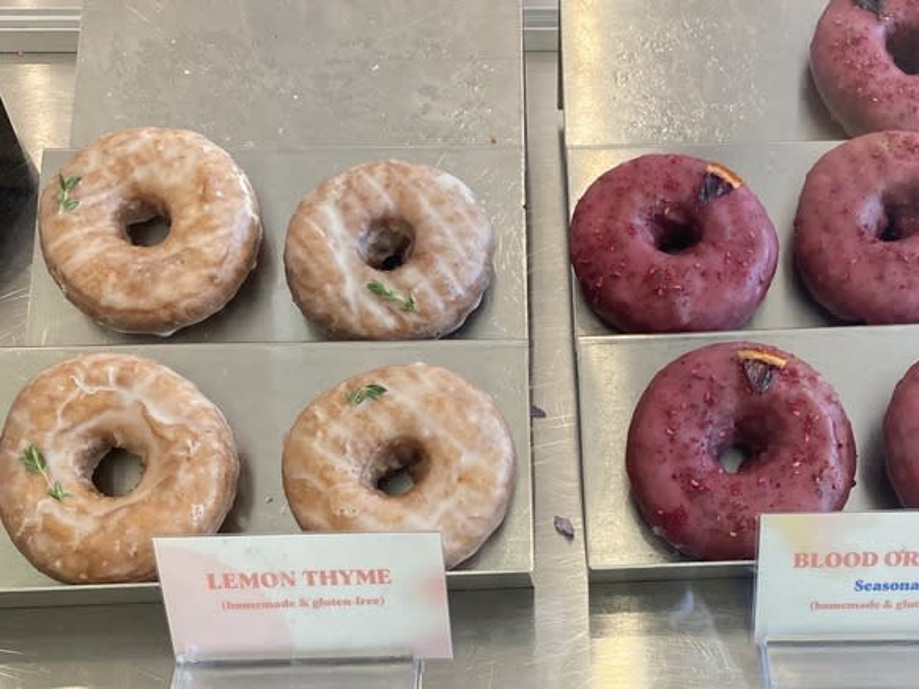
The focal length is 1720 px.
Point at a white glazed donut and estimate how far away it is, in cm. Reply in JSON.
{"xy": [408, 441], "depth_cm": 65.2}
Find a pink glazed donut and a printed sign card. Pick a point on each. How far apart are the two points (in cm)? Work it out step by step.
Pink glazed donut: at (745, 422), depth ~ 66.7 cm
Printed sign card: at (306, 596), depth ~ 57.7 cm
Difference across the image ~ 16.4 cm
Depth difference = 66.7 - 57.7 = 9.0 cm
Distance = sqrt(difference across the image**2 + depth difference**2) = sqrt(16.4**2 + 9.0**2) = 18.7 cm
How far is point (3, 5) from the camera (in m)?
0.79
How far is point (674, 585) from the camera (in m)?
0.65
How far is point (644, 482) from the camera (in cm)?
64.7
